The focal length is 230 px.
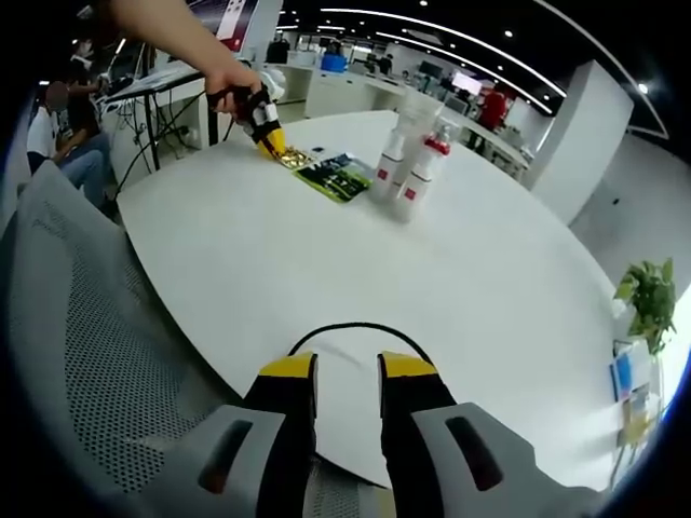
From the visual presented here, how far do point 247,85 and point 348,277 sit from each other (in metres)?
0.368

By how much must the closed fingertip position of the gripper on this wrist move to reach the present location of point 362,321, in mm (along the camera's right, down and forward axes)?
(3, 9, 90)

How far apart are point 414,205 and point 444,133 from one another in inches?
4.55

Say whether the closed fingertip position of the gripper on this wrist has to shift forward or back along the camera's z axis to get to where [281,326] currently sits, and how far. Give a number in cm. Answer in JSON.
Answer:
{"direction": "forward", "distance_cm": 6.7}

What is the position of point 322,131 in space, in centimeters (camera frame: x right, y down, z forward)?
(-6.6, -32.3, 53.1)

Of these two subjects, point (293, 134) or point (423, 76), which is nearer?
point (293, 134)

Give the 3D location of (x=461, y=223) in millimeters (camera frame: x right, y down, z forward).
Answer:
(212, -58, 386)

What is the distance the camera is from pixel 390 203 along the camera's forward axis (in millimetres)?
348

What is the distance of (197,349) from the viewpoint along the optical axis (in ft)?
0.515

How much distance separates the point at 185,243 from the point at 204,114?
70.96 inches

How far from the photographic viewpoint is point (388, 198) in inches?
13.55

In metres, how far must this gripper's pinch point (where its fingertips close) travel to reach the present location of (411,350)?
0.103

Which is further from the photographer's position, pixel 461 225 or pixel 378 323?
pixel 461 225

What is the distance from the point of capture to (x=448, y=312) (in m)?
0.247

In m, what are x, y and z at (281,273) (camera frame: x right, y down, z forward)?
(-0.069, 0.019, 0.231)

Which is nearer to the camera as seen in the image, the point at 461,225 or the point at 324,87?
the point at 461,225

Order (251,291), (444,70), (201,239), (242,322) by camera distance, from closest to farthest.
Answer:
(242,322), (251,291), (201,239), (444,70)

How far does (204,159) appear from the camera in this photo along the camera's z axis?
0.346 meters

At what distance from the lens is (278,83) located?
12.92 inches

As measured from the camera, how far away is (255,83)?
291mm

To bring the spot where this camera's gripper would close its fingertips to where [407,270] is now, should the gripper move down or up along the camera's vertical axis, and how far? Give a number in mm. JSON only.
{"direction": "up", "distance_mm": 37}

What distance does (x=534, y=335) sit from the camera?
0.828ft

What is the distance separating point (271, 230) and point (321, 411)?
0.207 m

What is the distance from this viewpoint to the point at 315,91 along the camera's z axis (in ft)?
7.582

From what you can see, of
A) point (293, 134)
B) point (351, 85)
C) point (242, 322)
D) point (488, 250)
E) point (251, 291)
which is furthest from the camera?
point (351, 85)

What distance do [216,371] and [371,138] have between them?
618 millimetres

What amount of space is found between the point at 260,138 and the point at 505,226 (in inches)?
21.92
